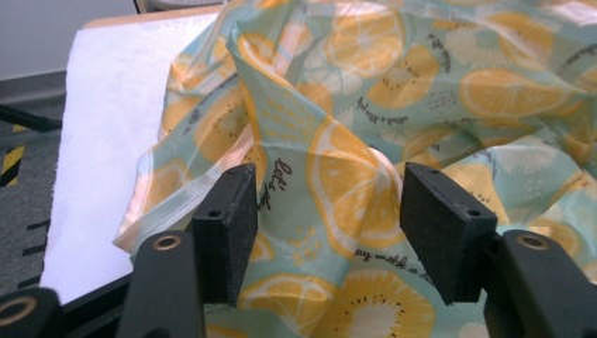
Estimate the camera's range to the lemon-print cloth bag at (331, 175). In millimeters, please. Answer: Close to 87 millimeters.
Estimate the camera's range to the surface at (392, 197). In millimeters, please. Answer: Close to 98 millimeters.
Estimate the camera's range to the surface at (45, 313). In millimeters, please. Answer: Close to 49 millimeters.
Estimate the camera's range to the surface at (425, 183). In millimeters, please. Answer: Close to 84 millimeters.
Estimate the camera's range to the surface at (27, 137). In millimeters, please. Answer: Close to 1102 millimeters.
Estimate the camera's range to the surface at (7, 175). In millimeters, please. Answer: Close to 989 millimeters.
